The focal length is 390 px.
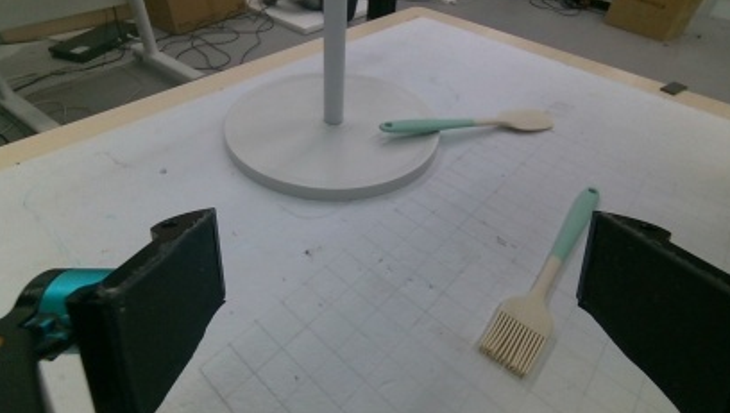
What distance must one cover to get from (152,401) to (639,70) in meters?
2.70

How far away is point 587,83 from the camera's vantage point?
510mm

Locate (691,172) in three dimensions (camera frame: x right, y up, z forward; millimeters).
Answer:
(320, 33, 380)

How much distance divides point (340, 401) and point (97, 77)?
2.02 m

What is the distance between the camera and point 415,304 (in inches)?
9.90

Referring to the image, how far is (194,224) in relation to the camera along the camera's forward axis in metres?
0.08

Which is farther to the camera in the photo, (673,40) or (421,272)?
(673,40)

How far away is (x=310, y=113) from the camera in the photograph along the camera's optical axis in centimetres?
38.9

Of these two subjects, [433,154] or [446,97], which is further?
[446,97]

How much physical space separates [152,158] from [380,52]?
33.3 cm

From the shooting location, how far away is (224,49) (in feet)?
6.45

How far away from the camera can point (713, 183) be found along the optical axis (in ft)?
1.21

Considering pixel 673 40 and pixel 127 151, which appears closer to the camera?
pixel 127 151

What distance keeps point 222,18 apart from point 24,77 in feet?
3.35

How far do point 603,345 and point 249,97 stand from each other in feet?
1.22

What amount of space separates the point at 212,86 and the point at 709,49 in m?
3.17

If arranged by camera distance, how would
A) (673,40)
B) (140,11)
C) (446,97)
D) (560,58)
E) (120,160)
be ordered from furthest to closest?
(673,40)
(140,11)
(560,58)
(446,97)
(120,160)

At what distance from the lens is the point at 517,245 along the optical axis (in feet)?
0.97

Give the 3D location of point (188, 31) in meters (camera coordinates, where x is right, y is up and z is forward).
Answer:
(-0.967, 0.962, 2.108)

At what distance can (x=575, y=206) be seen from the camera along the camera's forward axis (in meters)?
0.33

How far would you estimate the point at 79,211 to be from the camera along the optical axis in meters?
0.29

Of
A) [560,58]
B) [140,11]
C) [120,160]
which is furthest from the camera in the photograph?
[140,11]

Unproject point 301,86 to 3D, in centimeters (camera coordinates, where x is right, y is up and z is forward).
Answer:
(-7.0, 13.2, 42.6)
